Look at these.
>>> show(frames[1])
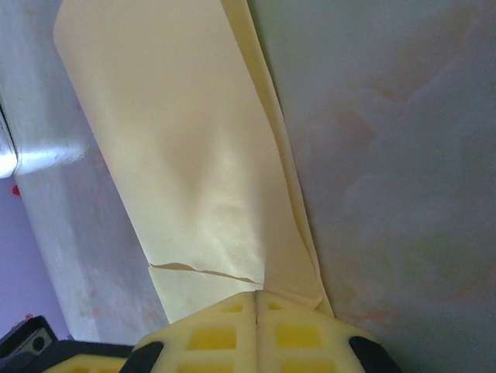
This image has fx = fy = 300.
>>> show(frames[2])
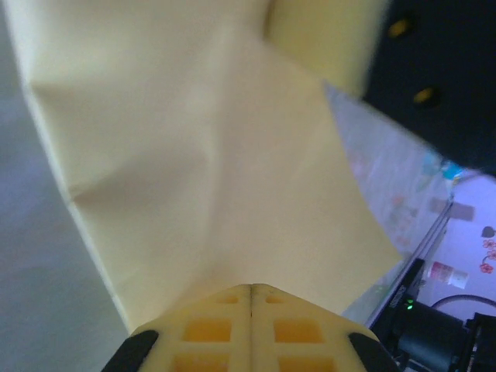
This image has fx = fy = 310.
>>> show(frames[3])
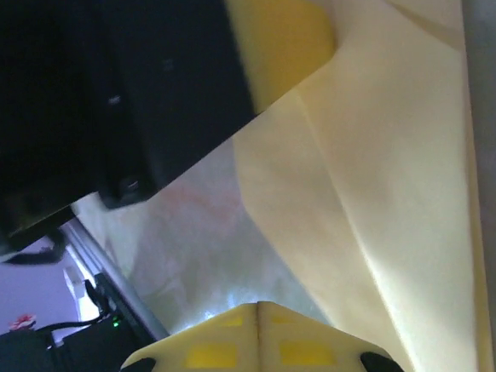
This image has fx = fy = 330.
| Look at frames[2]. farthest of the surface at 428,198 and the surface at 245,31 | The surface at 428,198. |
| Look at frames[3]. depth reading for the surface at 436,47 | 0.086 m. |
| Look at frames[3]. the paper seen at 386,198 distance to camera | 0.106 m. |
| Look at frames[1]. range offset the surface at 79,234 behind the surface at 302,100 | 0.198 m. |
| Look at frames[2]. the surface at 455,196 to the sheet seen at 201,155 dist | 0.621 m. |
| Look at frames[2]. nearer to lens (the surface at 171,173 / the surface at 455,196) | The surface at 171,173. |
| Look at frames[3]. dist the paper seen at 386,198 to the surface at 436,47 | 0.045 m. |
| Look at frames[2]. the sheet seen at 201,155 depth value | 0.088 m. |
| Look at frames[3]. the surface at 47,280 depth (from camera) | 0.613 m. |
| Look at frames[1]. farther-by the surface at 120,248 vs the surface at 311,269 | 0.110 m. |
